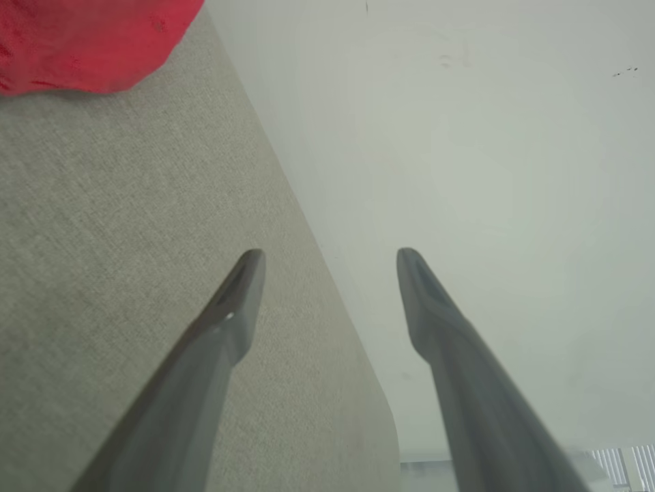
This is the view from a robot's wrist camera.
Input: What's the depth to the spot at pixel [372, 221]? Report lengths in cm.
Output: The camera sees the spot at pixel [372, 221] at a depth of 65.8 centimetres.
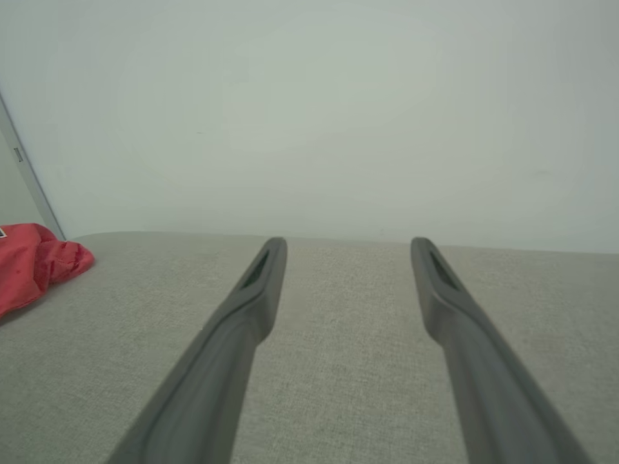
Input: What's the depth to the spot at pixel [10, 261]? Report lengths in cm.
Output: The camera sees the spot at pixel [10, 261] at a depth of 41.0 centimetres.
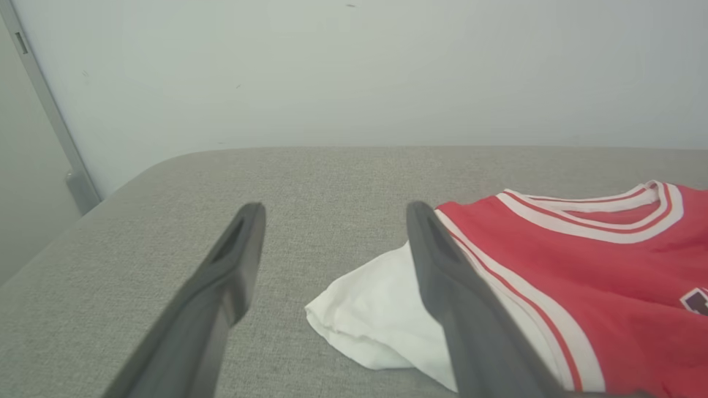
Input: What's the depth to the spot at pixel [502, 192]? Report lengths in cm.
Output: The camera sees the spot at pixel [502, 192] at a depth of 32.5 centimetres.
